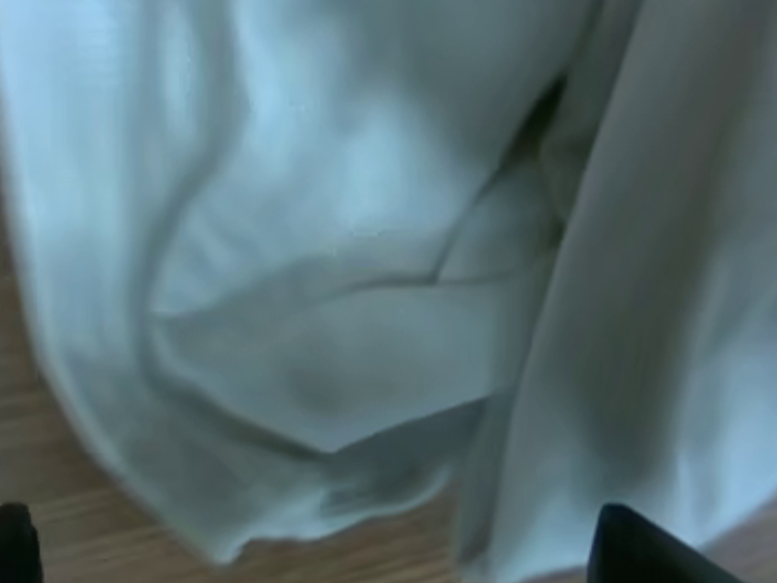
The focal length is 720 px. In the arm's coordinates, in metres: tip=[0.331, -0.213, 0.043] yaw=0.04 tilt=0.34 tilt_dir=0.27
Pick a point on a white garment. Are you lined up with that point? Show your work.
White garment: pixel (347, 314)
Going straight down, the gripper lands at: (231, 368)
Gap right in the image ≈ 0.024 m
Gap up in the image ≈ 0.007 m
Image right, in the arm's axes = (cos(yaw), sin(yaw)) = (cos(0.04), sin(0.04)) = (0.999, 0.040)
Image up, in the arm's axes = (-sin(yaw), cos(yaw)) = (-0.040, 0.999)
Move = gap right × image right + gap up × image up = 0.024 × (0.999, 0.040) + 0.007 × (-0.040, 0.999) = (0.024, 0.008) m
New position = tip + move = (0.331, -0.213) + (0.024, 0.008) = (0.355, -0.205) m
Distance to move = √(0.024² + 0.008²) = 0.025 m
Lined up (within 0.02 m)? 0.025 ≥ 0.02, so no
